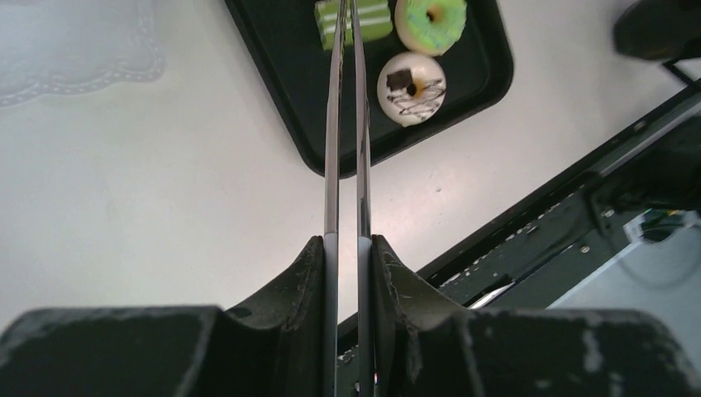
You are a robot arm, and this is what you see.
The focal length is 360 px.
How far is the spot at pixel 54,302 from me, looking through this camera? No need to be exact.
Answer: Around 32 centimetres
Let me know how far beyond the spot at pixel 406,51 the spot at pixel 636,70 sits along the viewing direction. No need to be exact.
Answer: Around 7 centimetres
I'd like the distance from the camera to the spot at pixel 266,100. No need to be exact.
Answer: Around 34 centimetres
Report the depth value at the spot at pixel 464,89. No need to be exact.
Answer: Around 38 centimetres
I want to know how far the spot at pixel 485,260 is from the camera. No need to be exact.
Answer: Around 43 centimetres
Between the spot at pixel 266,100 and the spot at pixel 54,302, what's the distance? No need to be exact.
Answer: Around 27 centimetres
